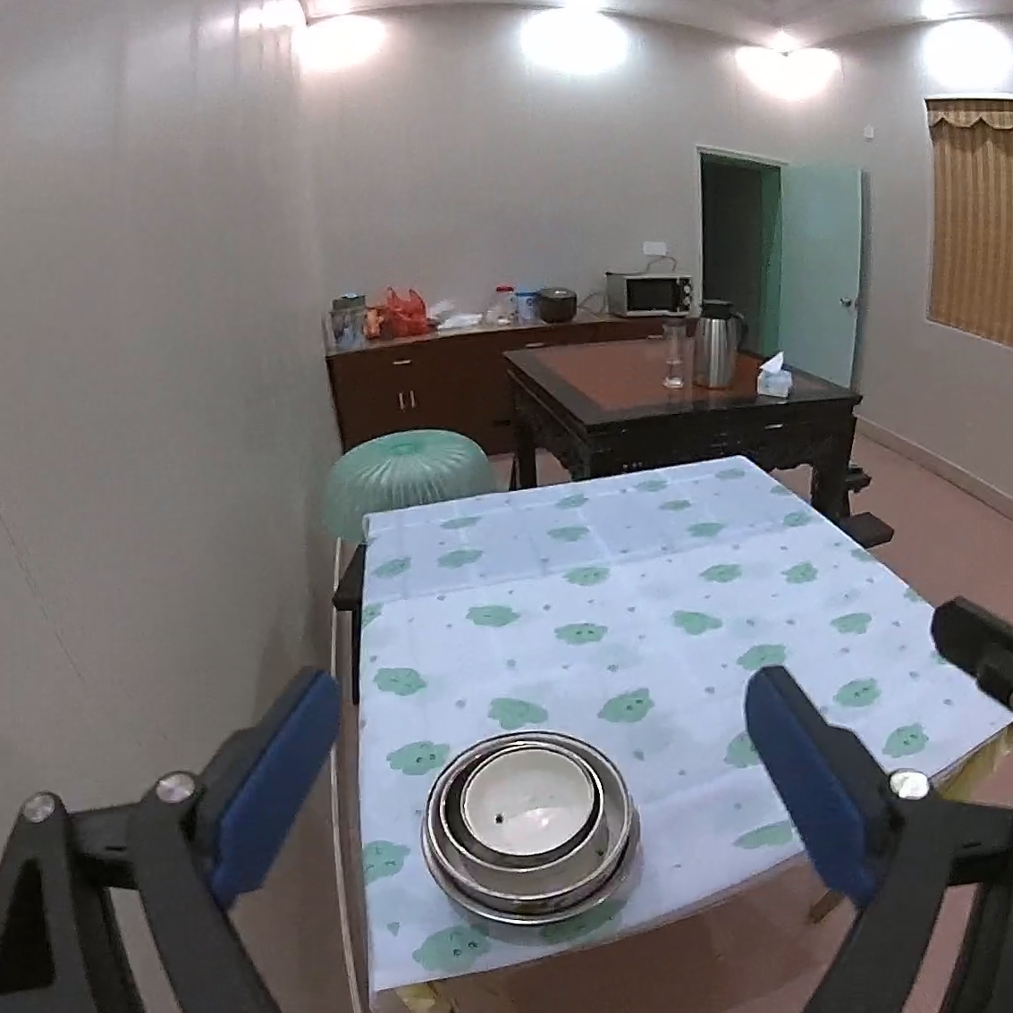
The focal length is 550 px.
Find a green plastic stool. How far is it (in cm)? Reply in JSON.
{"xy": [423, 466], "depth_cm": 160.4}
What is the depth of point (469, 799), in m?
0.400
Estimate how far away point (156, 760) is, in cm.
47.1
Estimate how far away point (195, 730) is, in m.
0.592
